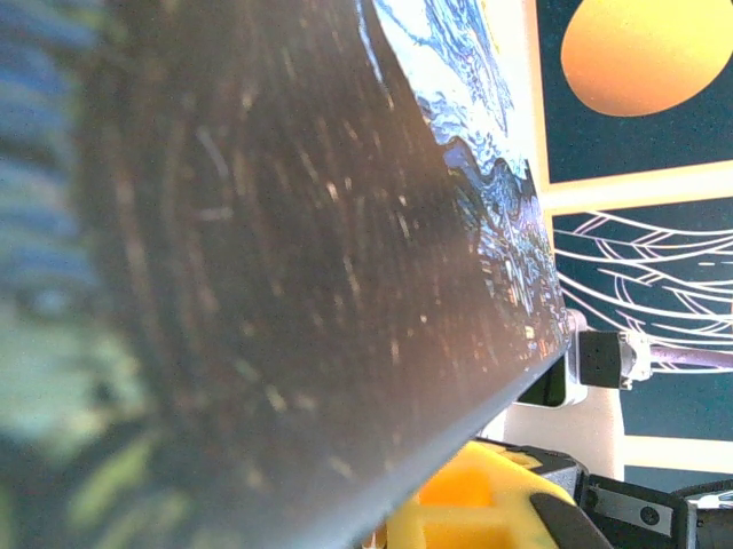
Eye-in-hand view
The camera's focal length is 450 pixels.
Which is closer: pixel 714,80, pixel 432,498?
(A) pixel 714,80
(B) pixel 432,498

B

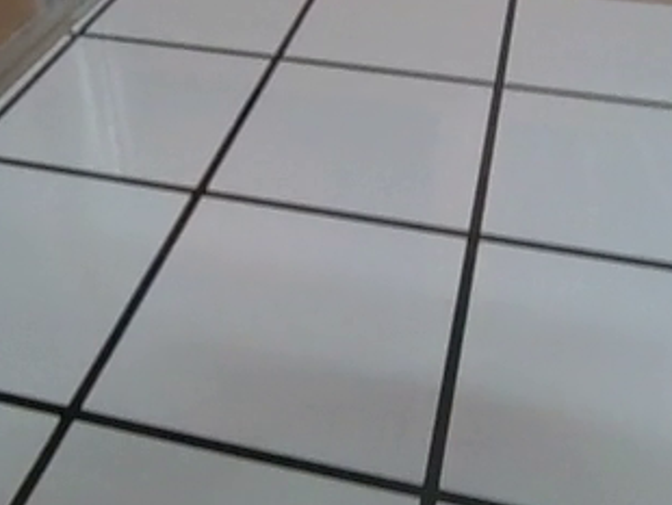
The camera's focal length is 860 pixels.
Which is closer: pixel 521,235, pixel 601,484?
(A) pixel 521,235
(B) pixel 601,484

B

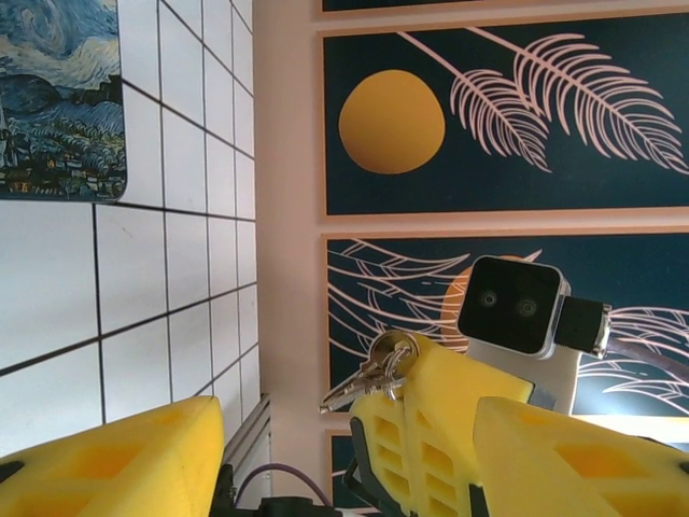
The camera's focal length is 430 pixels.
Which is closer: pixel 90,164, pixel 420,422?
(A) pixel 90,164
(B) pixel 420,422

B

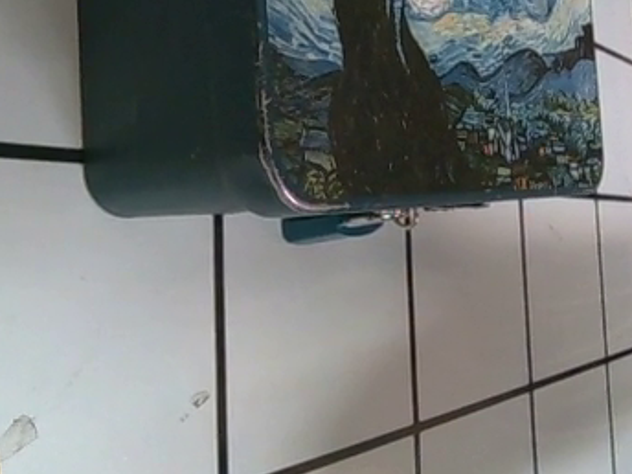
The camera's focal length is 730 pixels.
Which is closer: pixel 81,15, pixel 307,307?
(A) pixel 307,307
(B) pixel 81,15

B

